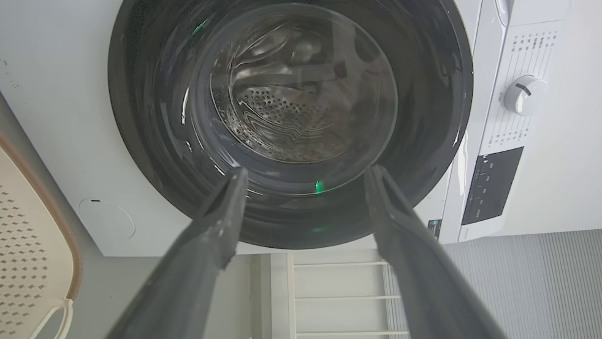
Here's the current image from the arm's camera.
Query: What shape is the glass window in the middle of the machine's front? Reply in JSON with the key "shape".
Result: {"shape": "round"}
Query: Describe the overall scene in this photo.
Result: A white front-loading washing machine or dryer appears turned on its side in the view, with its dark-rimmed door facing the camera. Two gripper fingers reach in from the bottom edge. Part of a perforated, cream-coloured basket is at the left, and a white rack with bars is below the machine.
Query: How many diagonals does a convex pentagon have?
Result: A convex pentagon has five diagonals.
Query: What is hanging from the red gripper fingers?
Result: The fingers are dark grey, and nothing hangs from them.
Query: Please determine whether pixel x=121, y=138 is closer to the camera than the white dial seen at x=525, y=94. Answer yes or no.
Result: no
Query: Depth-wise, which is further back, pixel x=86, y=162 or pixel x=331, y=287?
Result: pixel x=331, y=287
